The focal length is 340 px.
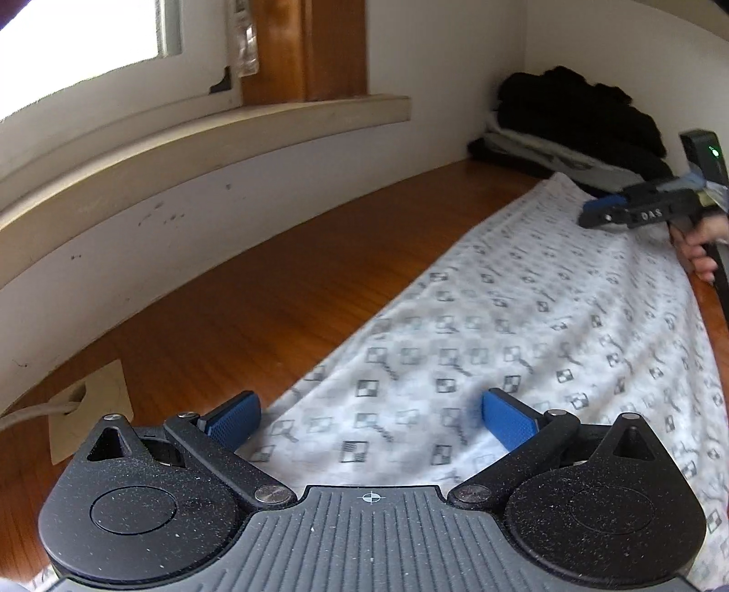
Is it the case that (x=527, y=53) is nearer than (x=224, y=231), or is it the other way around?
(x=224, y=231)

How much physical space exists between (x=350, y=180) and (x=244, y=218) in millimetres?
127

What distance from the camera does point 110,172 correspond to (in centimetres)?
12.5

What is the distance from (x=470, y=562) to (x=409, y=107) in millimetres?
352

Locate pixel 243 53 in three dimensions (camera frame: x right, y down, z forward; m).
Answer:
(-0.113, -0.229, 0.221)

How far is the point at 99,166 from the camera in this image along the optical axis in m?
0.127

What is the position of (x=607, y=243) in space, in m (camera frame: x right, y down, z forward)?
(0.235, -0.069, 0.278)

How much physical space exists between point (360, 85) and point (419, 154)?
0.530ft

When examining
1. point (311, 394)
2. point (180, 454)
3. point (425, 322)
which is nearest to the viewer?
point (180, 454)

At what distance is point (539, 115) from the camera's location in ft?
1.507

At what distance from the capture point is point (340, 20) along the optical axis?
20.9cm

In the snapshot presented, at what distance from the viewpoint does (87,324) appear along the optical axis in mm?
172

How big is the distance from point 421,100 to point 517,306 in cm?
30.2

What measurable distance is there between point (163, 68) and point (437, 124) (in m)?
0.346

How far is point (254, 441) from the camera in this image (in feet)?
0.431

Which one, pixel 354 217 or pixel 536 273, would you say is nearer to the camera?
pixel 536 273

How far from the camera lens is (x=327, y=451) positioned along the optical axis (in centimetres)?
12.1

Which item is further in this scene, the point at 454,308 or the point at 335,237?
the point at 335,237

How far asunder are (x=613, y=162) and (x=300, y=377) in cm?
56.7

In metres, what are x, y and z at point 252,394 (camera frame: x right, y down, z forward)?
(-0.051, 0.035, 0.137)

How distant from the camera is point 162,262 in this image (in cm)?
20.7

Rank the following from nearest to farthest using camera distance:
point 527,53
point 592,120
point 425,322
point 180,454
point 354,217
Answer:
point 180,454 < point 425,322 < point 354,217 < point 592,120 < point 527,53

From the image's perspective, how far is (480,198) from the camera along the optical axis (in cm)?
37.1
